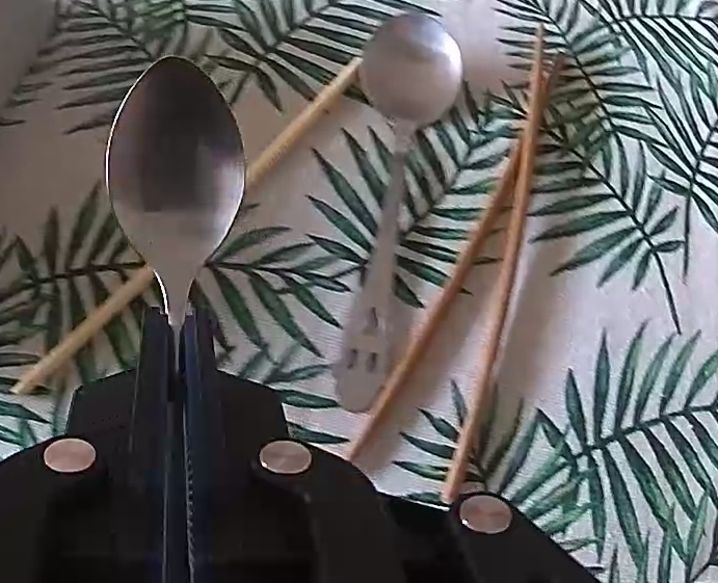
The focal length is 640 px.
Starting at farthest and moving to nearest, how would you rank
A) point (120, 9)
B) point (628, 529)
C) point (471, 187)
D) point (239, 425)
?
1. point (120, 9)
2. point (471, 187)
3. point (628, 529)
4. point (239, 425)

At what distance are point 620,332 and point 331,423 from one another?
0.115 meters

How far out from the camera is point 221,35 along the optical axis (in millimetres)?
270

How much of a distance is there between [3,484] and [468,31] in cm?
27.5

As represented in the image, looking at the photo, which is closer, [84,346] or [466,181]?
[84,346]

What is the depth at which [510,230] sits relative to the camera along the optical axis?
0.240 metres

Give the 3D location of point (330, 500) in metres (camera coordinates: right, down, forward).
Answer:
(-0.002, 0.027, 0.079)

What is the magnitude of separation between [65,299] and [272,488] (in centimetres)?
16.8

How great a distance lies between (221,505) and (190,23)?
252 mm

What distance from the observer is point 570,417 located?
0.222m

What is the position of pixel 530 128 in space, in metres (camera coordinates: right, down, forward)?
(0.075, -0.064, 0.259)

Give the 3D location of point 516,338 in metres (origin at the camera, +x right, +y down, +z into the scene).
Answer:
(0.058, 0.018, 0.231)

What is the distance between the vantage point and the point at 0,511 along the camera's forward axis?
2.59 inches

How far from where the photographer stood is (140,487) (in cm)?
7.9

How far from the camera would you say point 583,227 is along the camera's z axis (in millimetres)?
250

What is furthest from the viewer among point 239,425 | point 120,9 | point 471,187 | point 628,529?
point 120,9

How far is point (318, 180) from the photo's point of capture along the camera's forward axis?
9.70 inches

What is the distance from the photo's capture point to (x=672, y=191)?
26.1 cm

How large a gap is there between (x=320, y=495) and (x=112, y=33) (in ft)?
0.852

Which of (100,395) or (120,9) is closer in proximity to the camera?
(100,395)

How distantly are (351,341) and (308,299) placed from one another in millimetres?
22

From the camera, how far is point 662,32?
0.974ft

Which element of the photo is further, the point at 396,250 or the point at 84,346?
the point at 396,250
